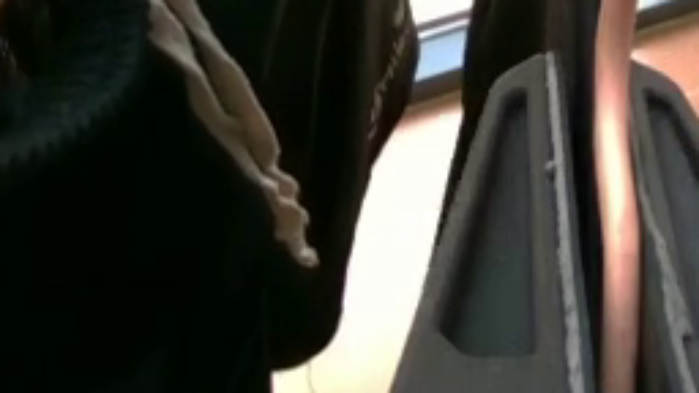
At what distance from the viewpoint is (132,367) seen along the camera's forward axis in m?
0.26

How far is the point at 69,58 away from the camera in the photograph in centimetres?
21.4

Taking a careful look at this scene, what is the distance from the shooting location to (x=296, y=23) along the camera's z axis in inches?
12.02

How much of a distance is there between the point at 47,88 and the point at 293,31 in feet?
0.37

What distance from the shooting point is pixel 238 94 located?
266mm

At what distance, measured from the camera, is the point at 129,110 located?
211 millimetres

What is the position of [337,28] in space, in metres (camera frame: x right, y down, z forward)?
(-0.004, -0.066, 0.351)

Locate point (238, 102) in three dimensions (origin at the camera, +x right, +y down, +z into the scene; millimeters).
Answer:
(-31, -28, 267)

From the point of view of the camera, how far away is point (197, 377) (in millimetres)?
298

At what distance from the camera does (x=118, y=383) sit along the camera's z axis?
0.843ft

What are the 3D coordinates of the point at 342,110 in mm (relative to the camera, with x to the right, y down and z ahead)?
(-1, -36, 377)

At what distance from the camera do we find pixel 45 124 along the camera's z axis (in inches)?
7.62

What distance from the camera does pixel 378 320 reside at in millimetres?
1244
